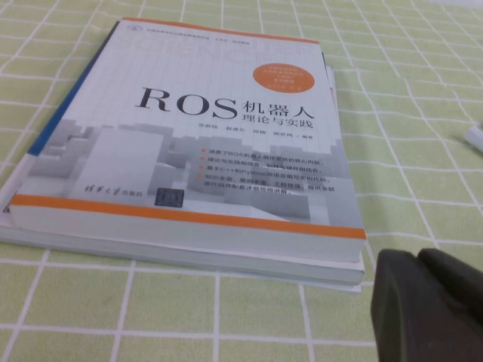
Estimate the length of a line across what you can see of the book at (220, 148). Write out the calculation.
Physical size ≈ 21.1 cm
Edge pixels: (46, 126), (347, 165)
Apparent size = √((347 − 46)² + (165 − 126)²) = 304 px
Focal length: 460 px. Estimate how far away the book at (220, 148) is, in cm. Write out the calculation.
Depth = focal length × physical size / apparent size = 460 × 21.1 / 304 = 31.9 cm
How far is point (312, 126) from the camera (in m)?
0.336
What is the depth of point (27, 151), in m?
0.326
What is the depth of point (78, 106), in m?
0.337
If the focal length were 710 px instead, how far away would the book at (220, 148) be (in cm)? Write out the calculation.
Depth = focal length × physical size / apparent size = 710 × 21.1 / 304 = 49.3 cm
